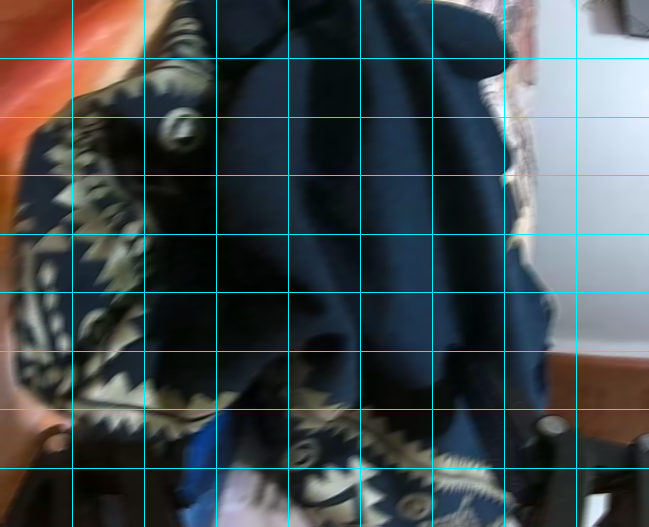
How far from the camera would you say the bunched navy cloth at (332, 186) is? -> 91 mm.
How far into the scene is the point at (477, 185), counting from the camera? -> 94 mm.
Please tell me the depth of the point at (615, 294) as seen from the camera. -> 1544 mm.
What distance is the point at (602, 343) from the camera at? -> 1842 mm.
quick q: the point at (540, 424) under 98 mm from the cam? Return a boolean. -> True
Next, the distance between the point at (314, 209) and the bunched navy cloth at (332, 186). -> 7 mm.
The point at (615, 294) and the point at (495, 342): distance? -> 2127 mm.
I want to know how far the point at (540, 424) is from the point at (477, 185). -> 66 mm.
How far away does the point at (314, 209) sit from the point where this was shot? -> 93 mm.
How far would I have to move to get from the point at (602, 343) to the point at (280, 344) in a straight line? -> 2589 mm.
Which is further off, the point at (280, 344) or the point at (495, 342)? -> The point at (495, 342).
